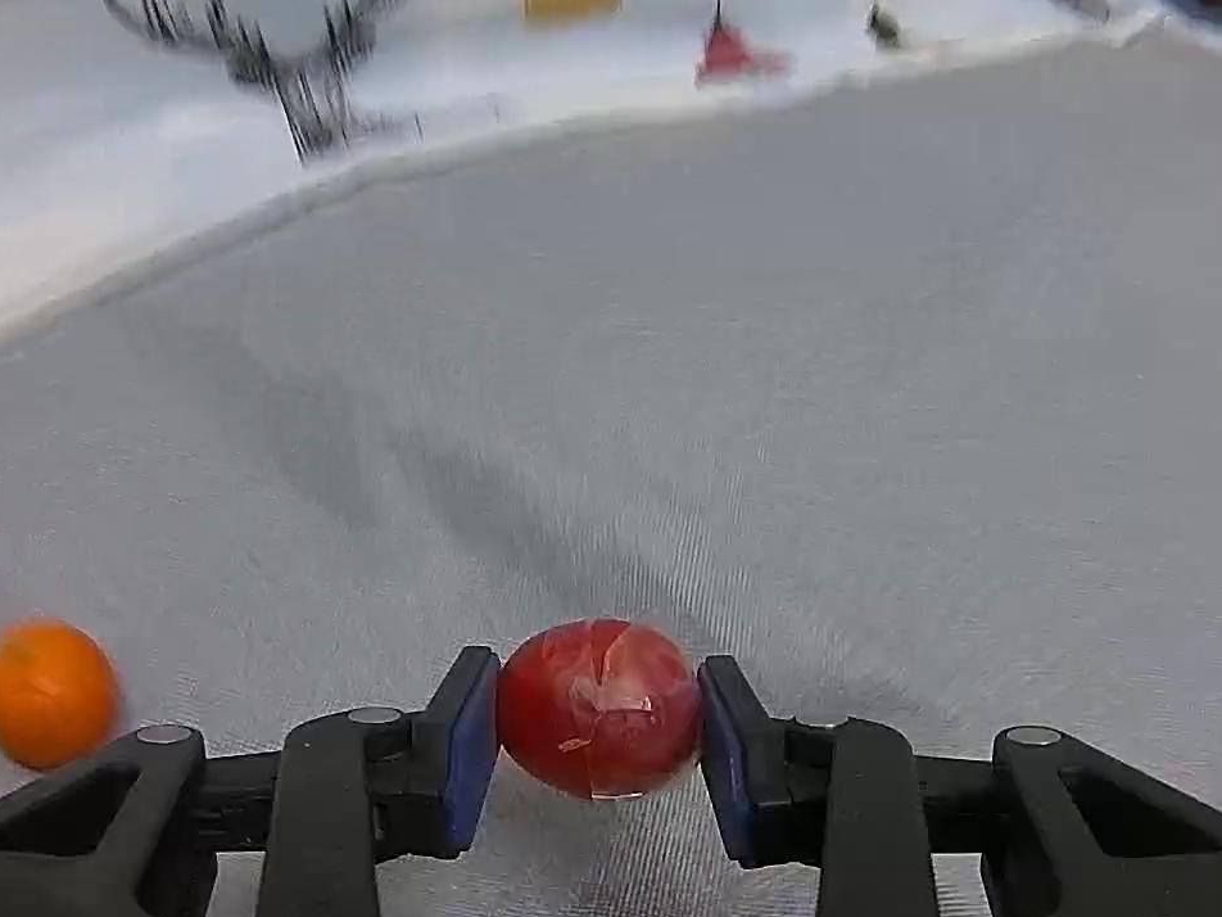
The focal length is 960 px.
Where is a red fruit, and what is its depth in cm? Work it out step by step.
Location: (598, 710)
Endpoints: (598, 618), (598, 799)
Size in pixels = 799 - 618 = 181 px
Actual size ≈ 2.6 cm
Distance = focal length × actual size / size in pixels = 960 × 2.6 / 181 = 13.8 cm
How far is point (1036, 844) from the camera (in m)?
0.071
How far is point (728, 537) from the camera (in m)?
0.242
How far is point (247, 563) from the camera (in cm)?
24.5
